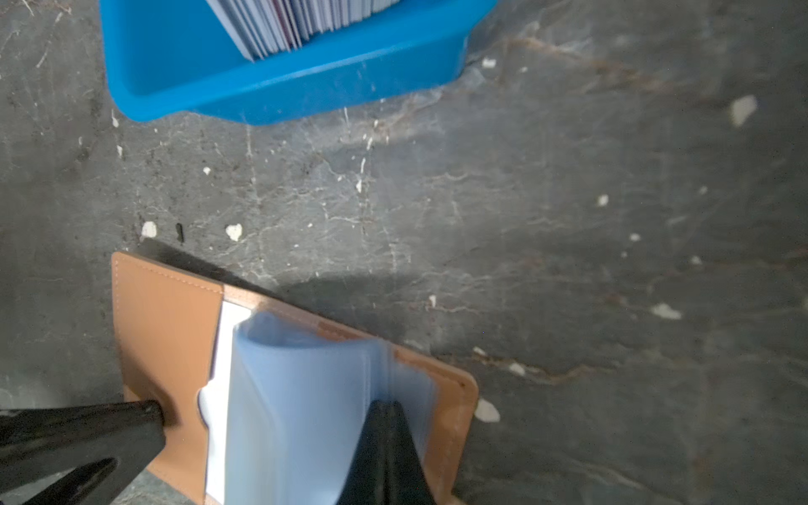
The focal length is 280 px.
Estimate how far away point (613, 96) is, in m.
0.075
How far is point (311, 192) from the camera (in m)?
0.104
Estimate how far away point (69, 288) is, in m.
0.156
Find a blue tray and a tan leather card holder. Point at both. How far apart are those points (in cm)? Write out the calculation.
Blue tray: pixel (178, 65), depth ≈ 8.1 cm
Tan leather card holder: pixel (166, 302), depth ≈ 12.7 cm
Offset across the image ≈ 8.1 cm
Depth offset = 12.7 - 8.1 = 4.6 cm
Distance = √(offset across the image² + depth offset²) = √(8.1² + 4.6²) = 9.3 cm
